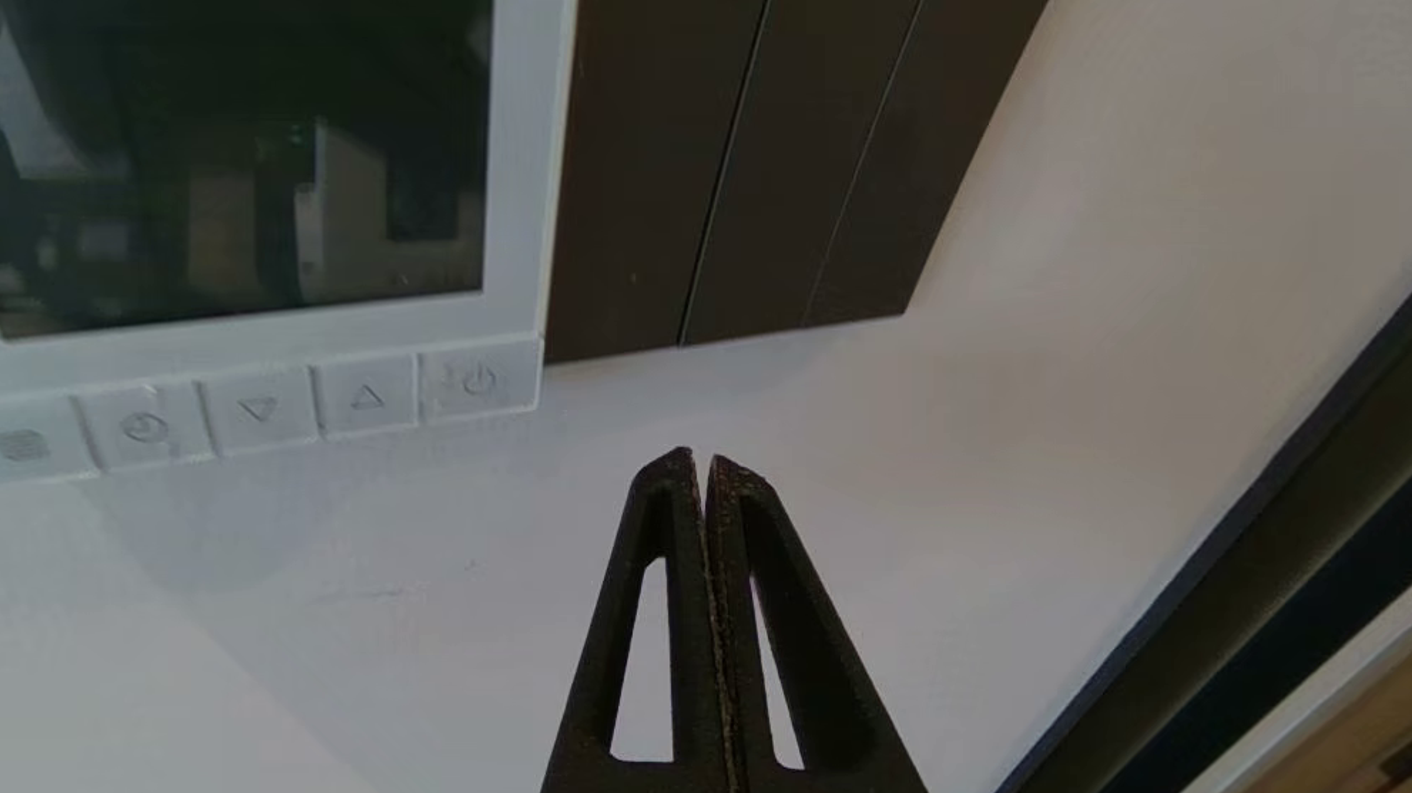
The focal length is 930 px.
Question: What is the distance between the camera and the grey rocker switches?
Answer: 5.9 inches.

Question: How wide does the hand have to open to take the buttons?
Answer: 0.6 inches.

